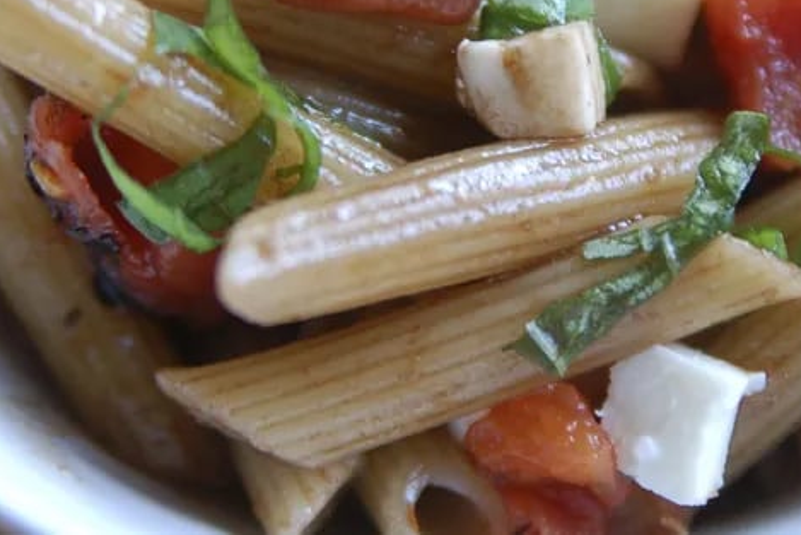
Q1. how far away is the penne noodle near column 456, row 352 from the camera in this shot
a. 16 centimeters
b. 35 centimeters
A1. a

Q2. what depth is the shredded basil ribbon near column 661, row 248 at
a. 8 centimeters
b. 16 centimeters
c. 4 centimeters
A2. b

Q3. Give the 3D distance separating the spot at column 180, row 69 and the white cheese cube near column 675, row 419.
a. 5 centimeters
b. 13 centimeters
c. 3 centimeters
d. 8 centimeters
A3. a

